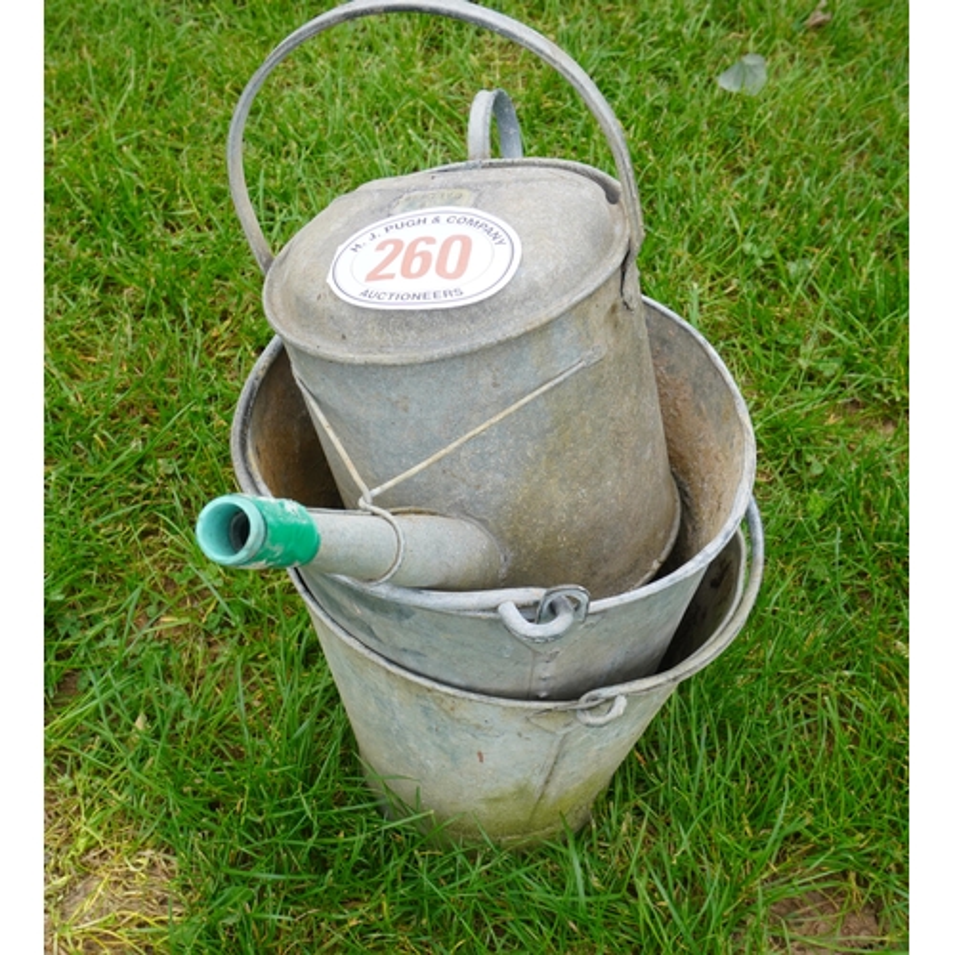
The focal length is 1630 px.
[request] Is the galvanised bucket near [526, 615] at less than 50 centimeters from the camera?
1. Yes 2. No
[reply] 2
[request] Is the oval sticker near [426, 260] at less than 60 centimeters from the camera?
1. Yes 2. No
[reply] 2
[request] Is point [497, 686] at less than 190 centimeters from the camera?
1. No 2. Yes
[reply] 2
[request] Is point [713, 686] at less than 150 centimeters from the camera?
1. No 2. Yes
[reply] 2
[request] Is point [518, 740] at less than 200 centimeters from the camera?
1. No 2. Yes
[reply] 2
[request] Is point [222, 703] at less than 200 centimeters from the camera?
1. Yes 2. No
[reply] 1
